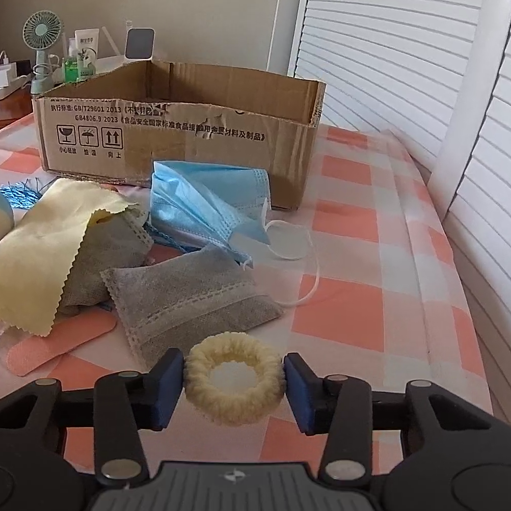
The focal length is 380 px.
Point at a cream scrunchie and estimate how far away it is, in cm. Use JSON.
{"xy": [242, 408], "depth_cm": 12.9}
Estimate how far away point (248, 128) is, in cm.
26.5
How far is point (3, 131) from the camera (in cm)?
40.0
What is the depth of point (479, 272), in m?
0.345
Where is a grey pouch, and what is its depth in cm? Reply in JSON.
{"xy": [183, 300], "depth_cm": 19.6}
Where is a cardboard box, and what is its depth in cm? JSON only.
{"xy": [107, 127], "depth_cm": 28.6}
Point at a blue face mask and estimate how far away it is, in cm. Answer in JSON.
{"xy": [200, 203], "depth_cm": 21.2}
